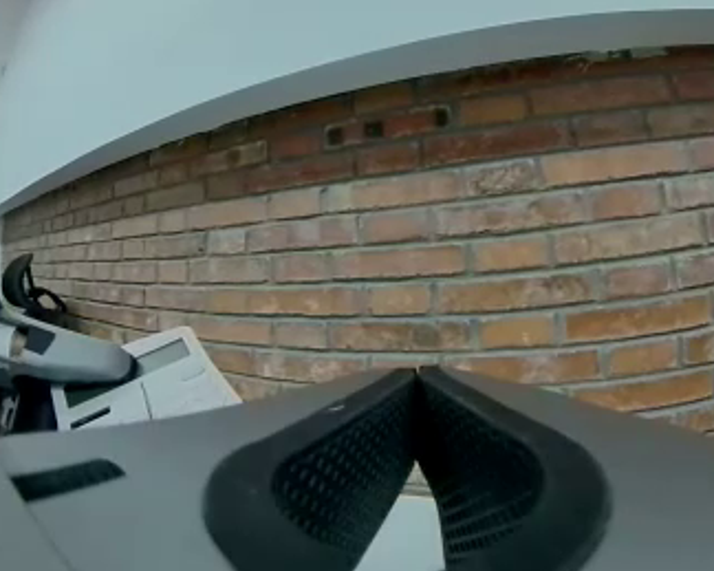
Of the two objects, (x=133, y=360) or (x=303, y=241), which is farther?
(x=303, y=241)

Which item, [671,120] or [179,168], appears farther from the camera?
[179,168]

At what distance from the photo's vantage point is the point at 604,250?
1.301ft

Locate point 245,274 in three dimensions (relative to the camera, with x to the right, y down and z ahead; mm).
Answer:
(-221, -17, 671)

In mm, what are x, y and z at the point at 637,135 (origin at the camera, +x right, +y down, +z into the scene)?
(418, -207, 351)

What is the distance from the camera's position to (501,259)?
464 mm

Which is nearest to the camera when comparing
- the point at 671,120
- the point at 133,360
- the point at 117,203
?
the point at 133,360

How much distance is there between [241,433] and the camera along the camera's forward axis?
0.079 meters

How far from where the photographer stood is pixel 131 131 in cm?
61.8

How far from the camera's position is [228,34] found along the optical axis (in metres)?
0.486

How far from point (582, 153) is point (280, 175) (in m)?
0.537

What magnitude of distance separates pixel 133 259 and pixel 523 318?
3.063 ft

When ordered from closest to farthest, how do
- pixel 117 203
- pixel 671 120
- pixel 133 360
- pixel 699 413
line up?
pixel 133 360 → pixel 671 120 → pixel 699 413 → pixel 117 203

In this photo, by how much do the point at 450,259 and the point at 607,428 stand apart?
1.461 ft

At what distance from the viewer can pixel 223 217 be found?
2.267ft

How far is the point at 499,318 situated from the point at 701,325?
12.40 inches

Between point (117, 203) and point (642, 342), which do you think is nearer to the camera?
point (642, 342)

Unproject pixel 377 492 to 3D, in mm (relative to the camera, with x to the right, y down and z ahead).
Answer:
(4, 63, 98)

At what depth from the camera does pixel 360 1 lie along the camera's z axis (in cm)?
37.5

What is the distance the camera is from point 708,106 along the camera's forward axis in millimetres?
288

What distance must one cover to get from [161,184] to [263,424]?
89.1cm

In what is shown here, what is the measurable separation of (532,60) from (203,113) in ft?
1.979

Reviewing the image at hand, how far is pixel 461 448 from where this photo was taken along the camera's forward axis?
0.092 metres
